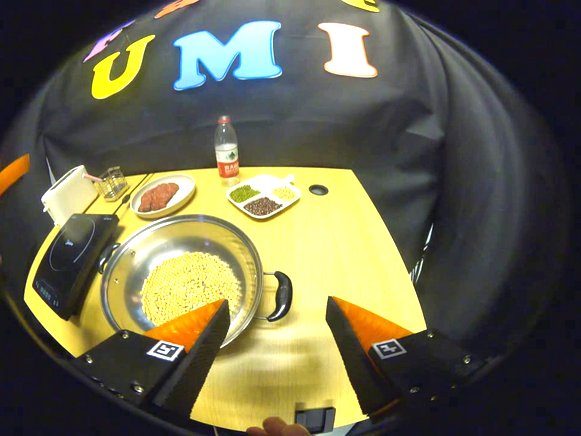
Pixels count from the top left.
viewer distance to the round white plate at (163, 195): 457 mm.
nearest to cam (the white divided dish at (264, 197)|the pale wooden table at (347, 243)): The pale wooden table.
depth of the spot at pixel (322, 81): 437 mm.
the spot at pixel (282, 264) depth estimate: 330 mm.
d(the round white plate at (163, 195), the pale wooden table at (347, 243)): 492 mm.
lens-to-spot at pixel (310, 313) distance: 255 mm.
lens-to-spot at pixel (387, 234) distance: 397 mm.
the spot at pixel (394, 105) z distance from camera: 455 mm.
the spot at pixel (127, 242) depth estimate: 256 mm.
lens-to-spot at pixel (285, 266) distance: 326 mm.
